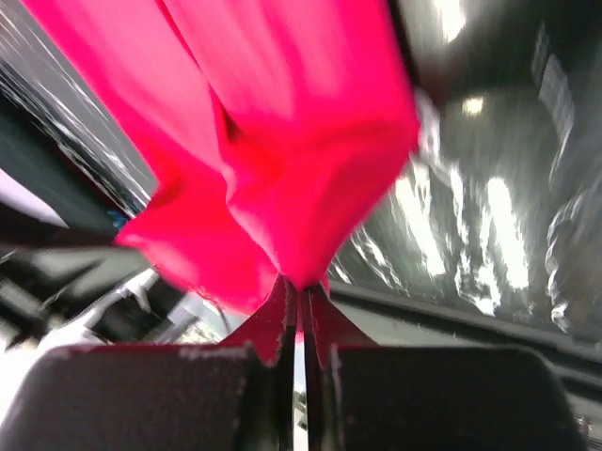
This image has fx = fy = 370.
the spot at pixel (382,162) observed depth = 0.152 m
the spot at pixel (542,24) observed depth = 0.098 m
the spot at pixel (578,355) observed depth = 0.195 m
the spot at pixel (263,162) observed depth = 0.193 m
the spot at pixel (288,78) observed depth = 0.156 m
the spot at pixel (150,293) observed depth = 0.554 m
